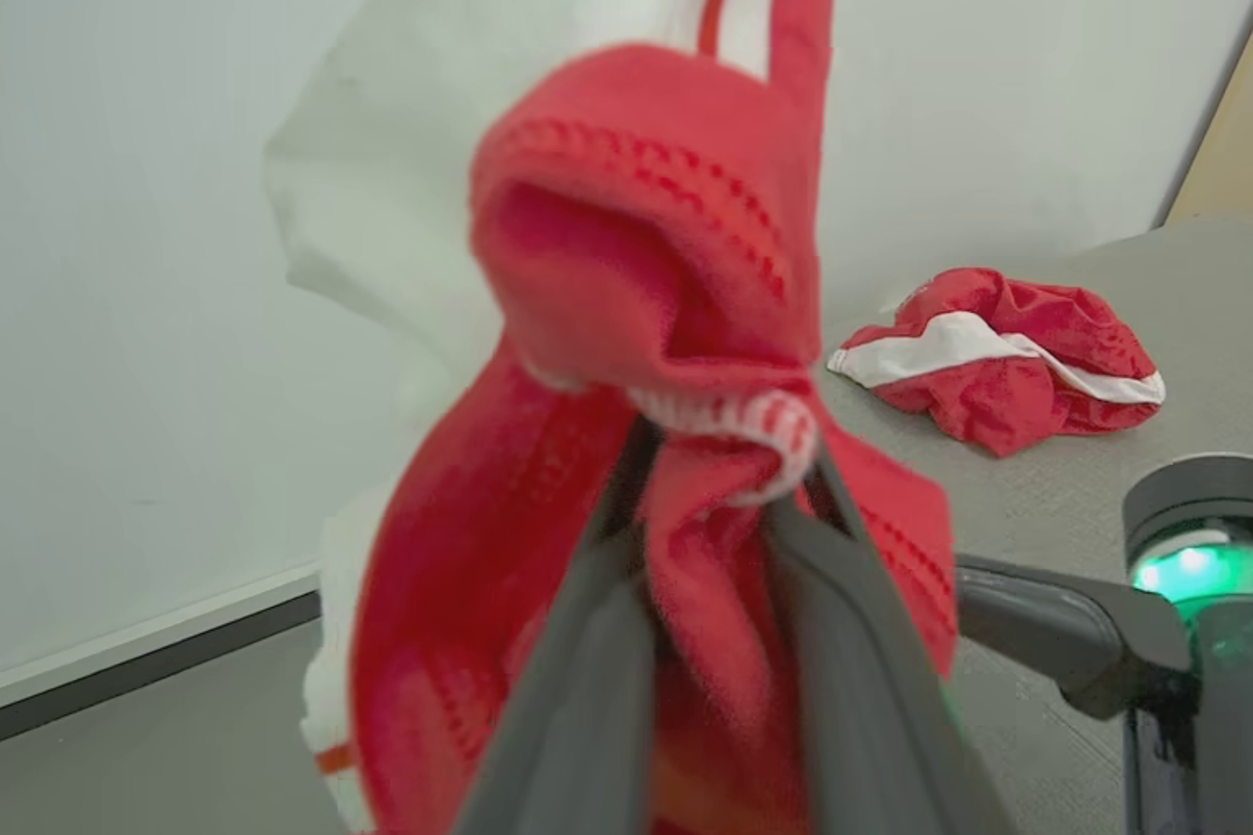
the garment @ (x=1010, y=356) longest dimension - 18.5 cm
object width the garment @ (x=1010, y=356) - 11.9 cm
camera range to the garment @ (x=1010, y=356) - 54.0 cm
